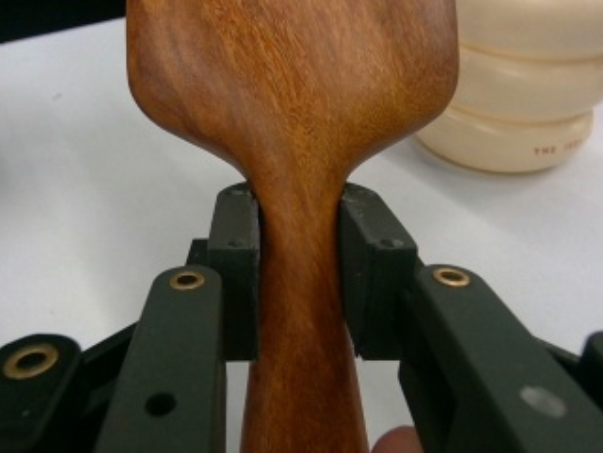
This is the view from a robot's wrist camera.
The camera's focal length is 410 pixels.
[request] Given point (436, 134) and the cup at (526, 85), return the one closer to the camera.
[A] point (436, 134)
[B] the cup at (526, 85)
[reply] [B]
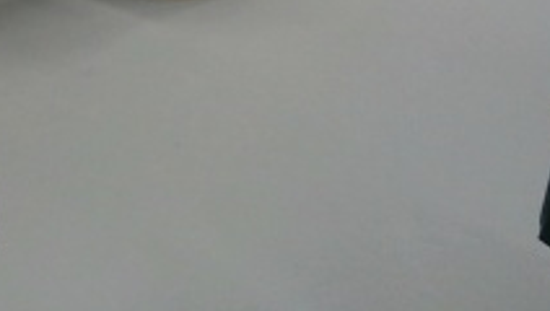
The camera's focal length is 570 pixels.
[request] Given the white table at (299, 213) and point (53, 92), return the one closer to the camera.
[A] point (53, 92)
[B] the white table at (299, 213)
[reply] [B]
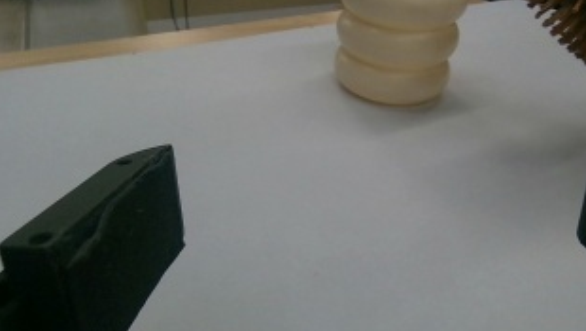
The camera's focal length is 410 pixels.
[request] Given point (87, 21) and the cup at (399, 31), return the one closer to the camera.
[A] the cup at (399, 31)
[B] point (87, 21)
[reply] [A]
